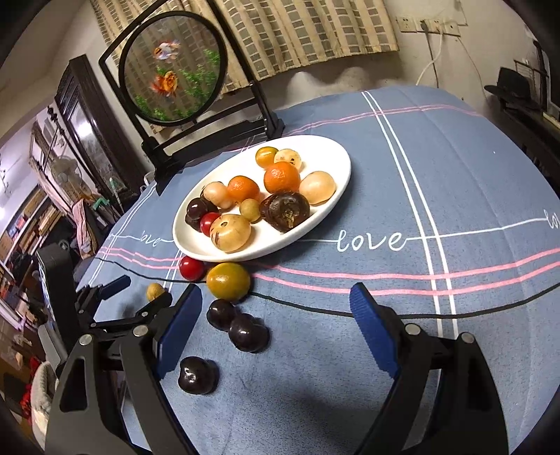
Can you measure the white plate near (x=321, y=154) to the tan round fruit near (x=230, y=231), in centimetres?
17.5 cm
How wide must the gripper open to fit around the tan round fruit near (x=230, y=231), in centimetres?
4.3 cm
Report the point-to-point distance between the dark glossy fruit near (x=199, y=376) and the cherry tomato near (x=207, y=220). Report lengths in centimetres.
18.0 cm
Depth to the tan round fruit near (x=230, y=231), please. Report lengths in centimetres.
21.8 cm
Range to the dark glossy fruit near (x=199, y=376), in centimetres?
13.6 cm
